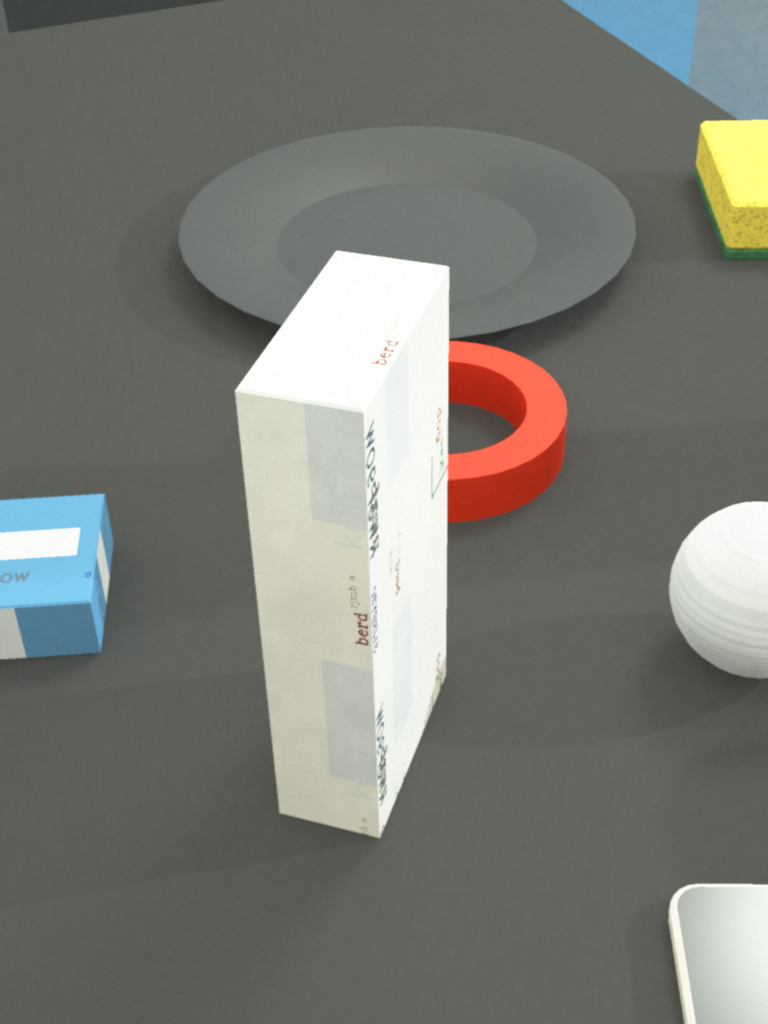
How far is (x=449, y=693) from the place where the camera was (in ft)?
1.78

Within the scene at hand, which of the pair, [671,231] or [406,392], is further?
[671,231]

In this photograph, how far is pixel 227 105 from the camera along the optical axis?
3.246ft

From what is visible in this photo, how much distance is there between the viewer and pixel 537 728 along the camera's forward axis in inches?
20.73

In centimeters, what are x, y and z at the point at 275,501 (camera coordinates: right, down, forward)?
(-3.1, -0.3, 40.6)

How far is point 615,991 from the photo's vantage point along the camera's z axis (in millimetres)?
440

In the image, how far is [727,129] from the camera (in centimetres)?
85.5

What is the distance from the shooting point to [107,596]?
0.59m

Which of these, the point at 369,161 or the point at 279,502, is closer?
the point at 279,502

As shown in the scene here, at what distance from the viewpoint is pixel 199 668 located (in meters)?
0.56

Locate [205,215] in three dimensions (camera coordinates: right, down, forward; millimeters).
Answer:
(-105, -174, 825)

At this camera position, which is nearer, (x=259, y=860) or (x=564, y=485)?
(x=259, y=860)

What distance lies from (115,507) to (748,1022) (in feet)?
1.15

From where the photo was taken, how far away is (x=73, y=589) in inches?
21.68

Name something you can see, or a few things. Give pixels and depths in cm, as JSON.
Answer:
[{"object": "box", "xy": [351, 531], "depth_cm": 40.3}]

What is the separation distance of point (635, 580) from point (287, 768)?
7.33 inches

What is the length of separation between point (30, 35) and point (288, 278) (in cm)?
46.1

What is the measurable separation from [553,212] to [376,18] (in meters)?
0.37
